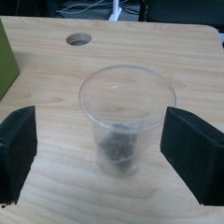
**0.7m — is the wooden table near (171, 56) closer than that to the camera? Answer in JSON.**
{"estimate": true}

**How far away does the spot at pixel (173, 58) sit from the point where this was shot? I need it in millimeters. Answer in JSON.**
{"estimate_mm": 348}

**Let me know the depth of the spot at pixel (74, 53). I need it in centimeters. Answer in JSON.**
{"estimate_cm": 35.6}

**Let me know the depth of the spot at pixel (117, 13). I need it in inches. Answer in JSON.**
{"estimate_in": 68.6}

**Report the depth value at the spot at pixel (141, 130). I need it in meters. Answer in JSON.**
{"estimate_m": 0.135}

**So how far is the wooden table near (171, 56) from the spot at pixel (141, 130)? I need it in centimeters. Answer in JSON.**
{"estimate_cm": 25.2}

